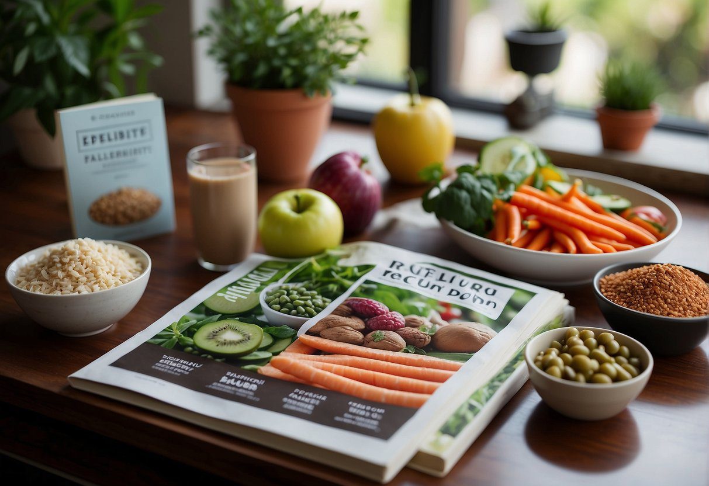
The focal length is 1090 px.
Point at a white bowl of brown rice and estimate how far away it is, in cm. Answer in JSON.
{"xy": [79, 283], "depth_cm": 79.0}
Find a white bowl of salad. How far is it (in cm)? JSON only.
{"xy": [549, 215], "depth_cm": 91.3}
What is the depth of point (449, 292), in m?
0.85
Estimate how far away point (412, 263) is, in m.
0.90
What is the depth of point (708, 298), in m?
0.80
